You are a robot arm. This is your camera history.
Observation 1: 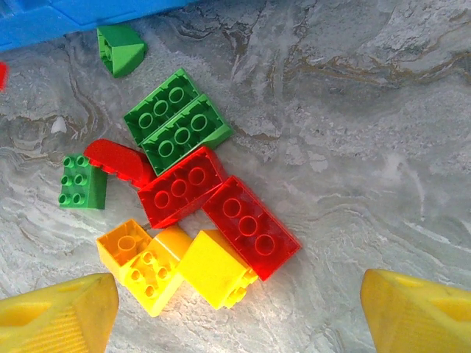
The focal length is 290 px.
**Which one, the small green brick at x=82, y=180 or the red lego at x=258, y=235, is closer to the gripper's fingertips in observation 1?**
red lego

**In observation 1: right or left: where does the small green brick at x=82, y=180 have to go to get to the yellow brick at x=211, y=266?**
right

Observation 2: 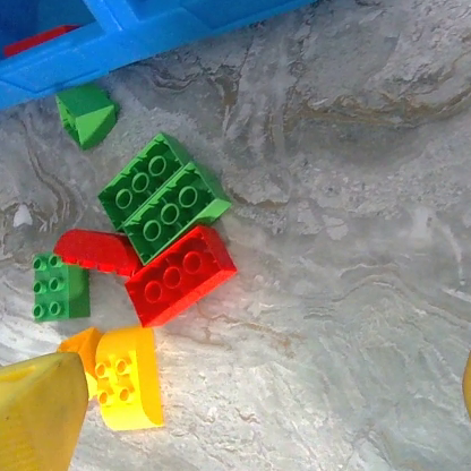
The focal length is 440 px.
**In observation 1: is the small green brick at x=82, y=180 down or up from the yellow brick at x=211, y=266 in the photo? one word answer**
up

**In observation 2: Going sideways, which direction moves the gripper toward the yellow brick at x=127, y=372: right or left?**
left

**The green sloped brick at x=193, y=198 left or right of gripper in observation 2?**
left

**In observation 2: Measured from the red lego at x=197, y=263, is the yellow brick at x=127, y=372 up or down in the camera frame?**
down

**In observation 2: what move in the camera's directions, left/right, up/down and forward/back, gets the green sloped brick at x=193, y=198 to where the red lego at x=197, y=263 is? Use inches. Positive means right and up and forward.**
[+0.2, -1.5, -0.5]

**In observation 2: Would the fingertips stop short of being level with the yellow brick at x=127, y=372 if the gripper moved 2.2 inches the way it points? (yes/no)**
Yes.

